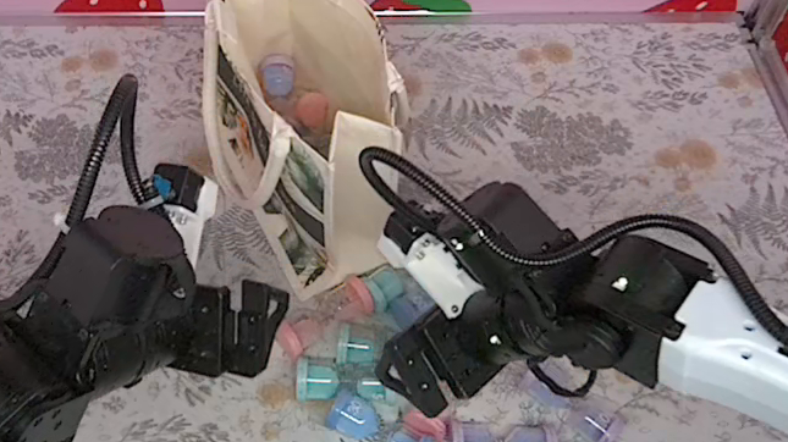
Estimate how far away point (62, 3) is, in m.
1.263
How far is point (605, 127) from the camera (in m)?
1.123
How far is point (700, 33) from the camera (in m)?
1.228
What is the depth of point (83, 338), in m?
0.524
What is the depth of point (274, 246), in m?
1.008
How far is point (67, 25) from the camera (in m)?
1.232
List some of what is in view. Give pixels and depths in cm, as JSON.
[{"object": "purple hourglass right cluster", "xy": [617, 437], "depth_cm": 85.8}]
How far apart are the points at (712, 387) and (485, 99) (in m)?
0.666
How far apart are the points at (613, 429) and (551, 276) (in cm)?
34.5
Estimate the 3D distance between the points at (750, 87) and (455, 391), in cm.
72.6
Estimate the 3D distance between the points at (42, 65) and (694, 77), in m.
0.866
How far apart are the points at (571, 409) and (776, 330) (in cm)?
41.1
